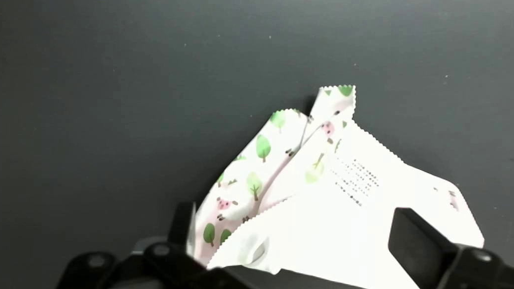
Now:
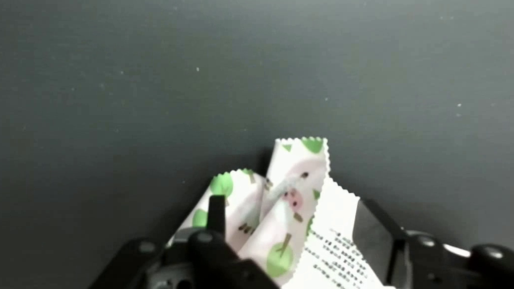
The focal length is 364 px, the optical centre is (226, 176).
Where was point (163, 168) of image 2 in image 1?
[239, 104]
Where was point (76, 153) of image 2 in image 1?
[181, 89]
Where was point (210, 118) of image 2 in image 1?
[275, 71]
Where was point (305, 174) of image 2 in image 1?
[338, 112]
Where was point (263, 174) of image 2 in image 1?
[307, 113]
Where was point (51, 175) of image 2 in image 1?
[162, 102]
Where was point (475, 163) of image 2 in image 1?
[456, 118]
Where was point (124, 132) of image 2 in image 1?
[215, 76]
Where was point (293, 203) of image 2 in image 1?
[328, 131]
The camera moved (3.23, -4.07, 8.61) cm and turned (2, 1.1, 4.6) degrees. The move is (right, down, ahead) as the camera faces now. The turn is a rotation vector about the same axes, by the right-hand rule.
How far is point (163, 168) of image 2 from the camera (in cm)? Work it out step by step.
Same point in image 1: (239, 104)
Lens distortion: small
Corrected for the turn = (239, 104) rotated by (-2, -1.1, -4.6) degrees = (227, 117)
Parallax in x = 227 − 163 = 64 px
Pixels from centre = 227 − 226 = 1 px
Depth = (focal length × move right − pixels from centre × move ahead) ÷ parallax = (364 × 3.23 − 1 × 8.61) ÷ 64 = (1175.72 − 8.61) ÷ 64 = 1167.11 ÷ 64 = 18.2 cm
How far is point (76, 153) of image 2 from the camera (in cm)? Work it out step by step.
Same point in image 1: (181, 89)
Lens distortion: small
Corrected for the turn = (181, 89) rotated by (-2, -1.1, -4.6) degrees = (168, 106)
Parallax in x = 168 − 76 = 92 px
Pixels from centre = 168 − 226 = -58 px
Depth = (focal length × move right − pixels from centre × move ahead) ÷ parallax = (364 × 3.23 − (-58) × 8.61) ÷ 92 = (1175.72 − (-499.38)) ÷ 92 = 1675.1 ÷ 92 = 18.2 cm
